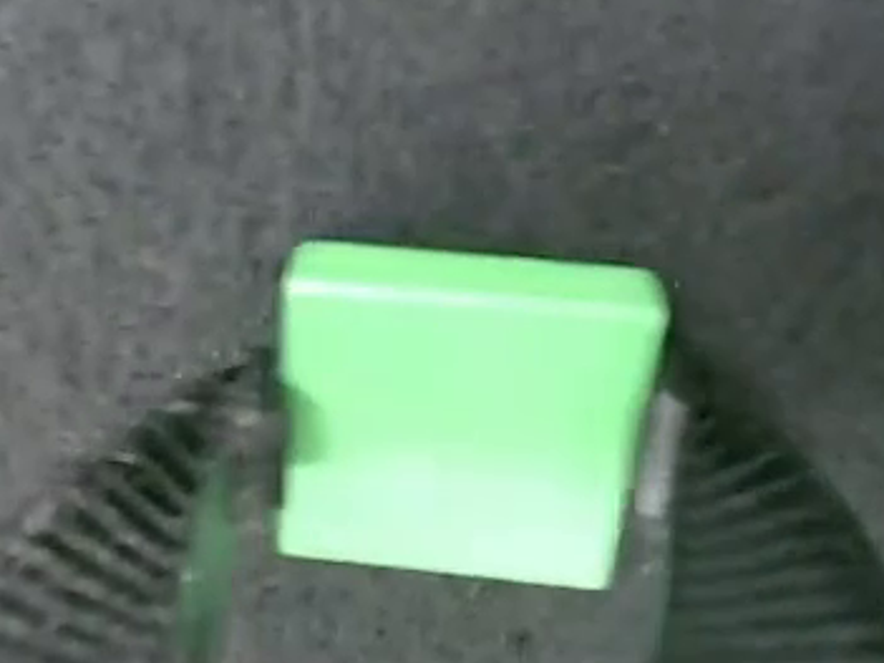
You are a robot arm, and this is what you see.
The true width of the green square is 36 millimetres.
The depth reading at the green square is 113 millimetres.
